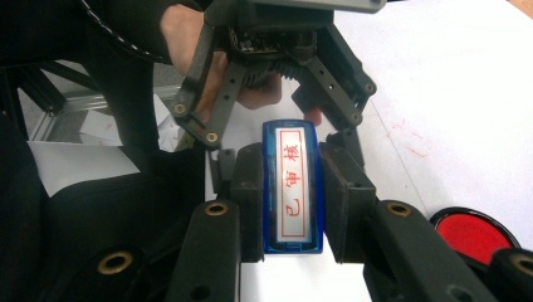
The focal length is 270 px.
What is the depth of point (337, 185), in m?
0.08
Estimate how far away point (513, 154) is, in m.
0.28
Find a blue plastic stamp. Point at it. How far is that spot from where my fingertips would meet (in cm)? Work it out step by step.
Where the fingertips would meet: pixel (287, 166), depth ~ 11.2 cm
Blue plastic stamp: pixel (293, 219), depth ~ 8.4 cm
Forward = object depth - fingertip depth = 8.4 - 11.2 = -2.8 cm
Right of the fingertips ~ 0.0 cm
Down from the fingertips ~ 1.5 cm
Straight-line distance = sqrt(forward**2 + right**2 + down**2) = sqrt((-2.8)**2 + 0.0**2 + 1.5**2) = 3.2 cm
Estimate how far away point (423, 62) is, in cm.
36.7
